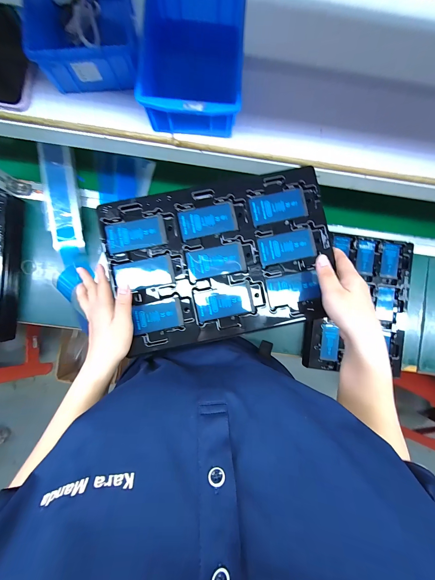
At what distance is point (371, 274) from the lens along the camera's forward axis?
1.913 feet

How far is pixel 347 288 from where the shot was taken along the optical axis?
0.985 ft

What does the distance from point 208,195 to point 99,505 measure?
36.3 cm

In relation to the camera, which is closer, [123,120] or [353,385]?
[353,385]

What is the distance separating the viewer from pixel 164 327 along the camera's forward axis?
359mm

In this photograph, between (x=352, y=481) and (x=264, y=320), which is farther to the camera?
(x=264, y=320)

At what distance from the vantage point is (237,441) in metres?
0.191

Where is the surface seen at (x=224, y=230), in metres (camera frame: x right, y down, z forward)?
(0.010, -0.089, 0.365)

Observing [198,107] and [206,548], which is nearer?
[206,548]

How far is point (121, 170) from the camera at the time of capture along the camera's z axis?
0.593m

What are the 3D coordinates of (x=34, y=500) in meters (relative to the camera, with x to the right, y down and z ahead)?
(-0.138, 0.158, 0.175)

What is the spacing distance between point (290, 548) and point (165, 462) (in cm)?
9.7

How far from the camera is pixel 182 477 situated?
17.2 cm

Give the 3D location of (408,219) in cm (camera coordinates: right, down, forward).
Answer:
(73.6, -27.1, 93.9)

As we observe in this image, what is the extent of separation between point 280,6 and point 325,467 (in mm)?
756

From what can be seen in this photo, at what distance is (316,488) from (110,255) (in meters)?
0.353

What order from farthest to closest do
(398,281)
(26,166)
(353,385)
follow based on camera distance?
(26,166), (398,281), (353,385)

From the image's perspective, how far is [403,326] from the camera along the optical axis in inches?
22.63

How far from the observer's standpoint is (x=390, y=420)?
30.0 centimetres

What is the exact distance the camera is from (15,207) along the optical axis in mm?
558

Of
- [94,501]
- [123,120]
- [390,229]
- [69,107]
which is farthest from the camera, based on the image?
[390,229]

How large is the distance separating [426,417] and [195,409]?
5.476ft

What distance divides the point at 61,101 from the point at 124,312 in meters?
0.379
